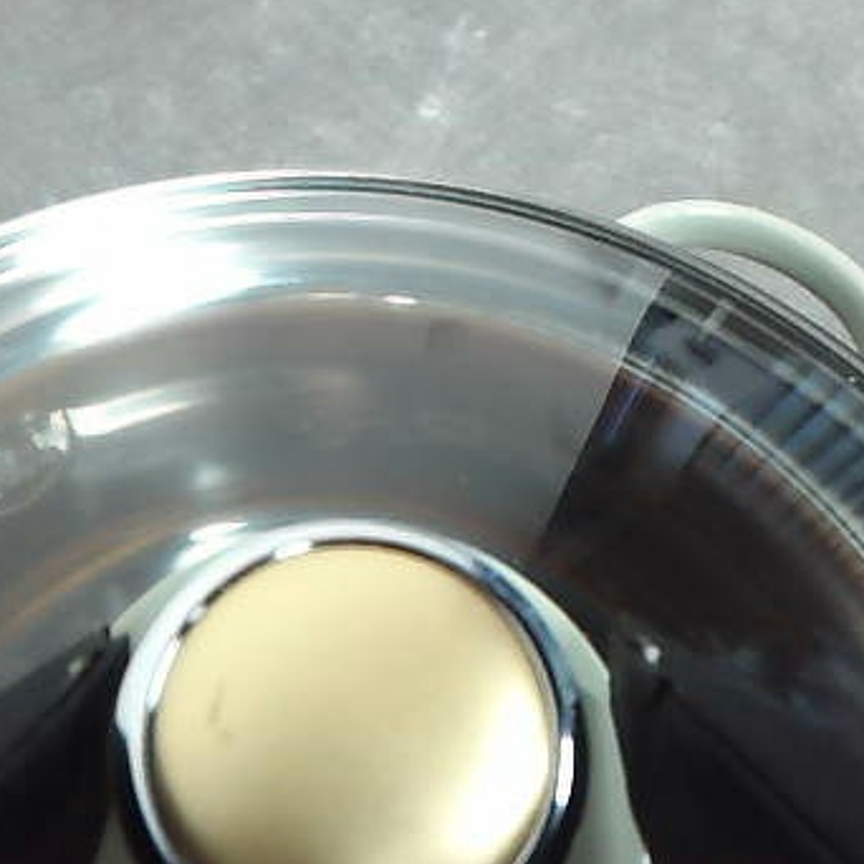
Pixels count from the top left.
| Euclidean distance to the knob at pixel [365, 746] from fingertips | 1.9 centimetres |
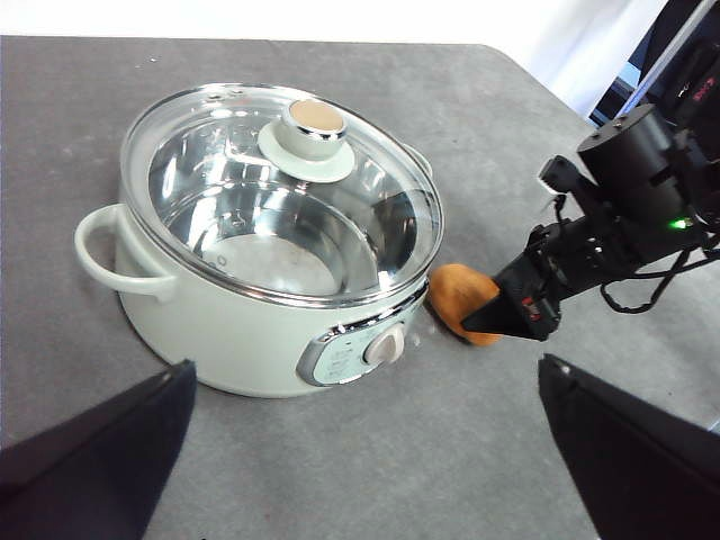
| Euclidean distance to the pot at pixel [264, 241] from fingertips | 38.5 centimetres |
